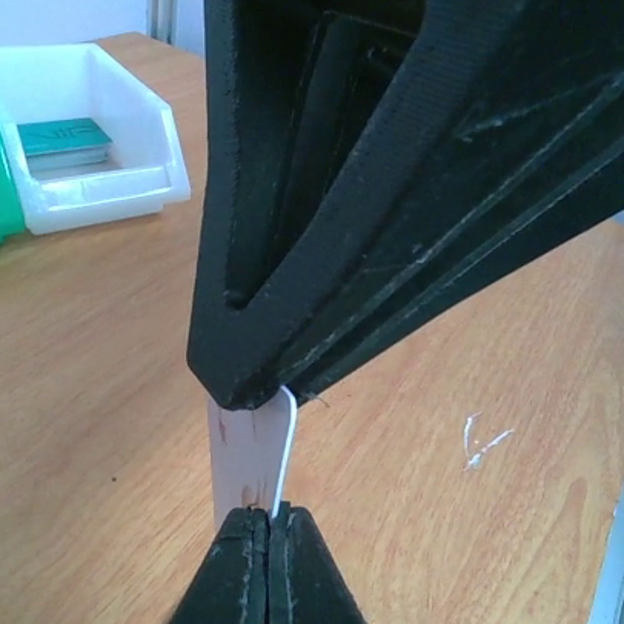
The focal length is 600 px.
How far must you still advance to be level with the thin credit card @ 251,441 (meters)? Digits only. 0.011
